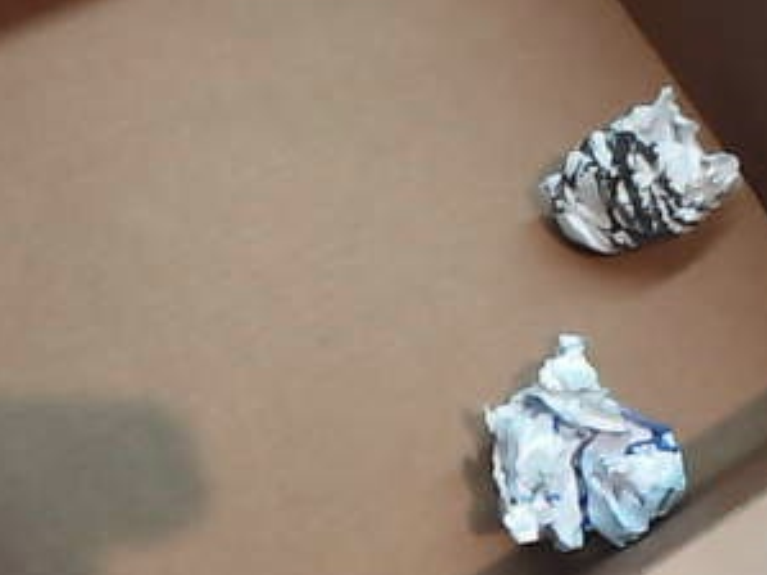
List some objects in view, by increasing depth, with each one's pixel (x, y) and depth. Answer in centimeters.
crumpled paper ball: [570, 463], 23.7 cm
crumpled paper ball: [642, 178], 24.8 cm

